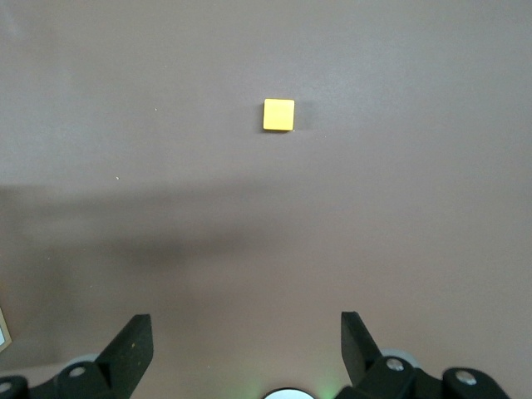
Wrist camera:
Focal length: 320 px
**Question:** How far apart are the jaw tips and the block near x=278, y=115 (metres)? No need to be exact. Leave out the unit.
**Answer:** 0.43

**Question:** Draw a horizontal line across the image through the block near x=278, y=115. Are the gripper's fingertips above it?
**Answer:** no

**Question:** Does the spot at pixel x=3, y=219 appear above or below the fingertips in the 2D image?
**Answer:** above

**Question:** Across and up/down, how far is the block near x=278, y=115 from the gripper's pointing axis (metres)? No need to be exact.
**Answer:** right: 0.03, up: 0.16

